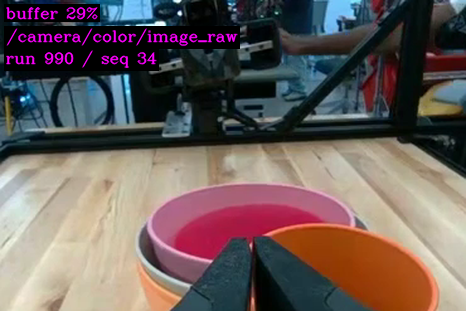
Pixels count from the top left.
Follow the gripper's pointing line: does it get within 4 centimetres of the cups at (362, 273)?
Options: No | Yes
No
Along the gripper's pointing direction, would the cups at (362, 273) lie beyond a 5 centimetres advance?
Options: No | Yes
Yes
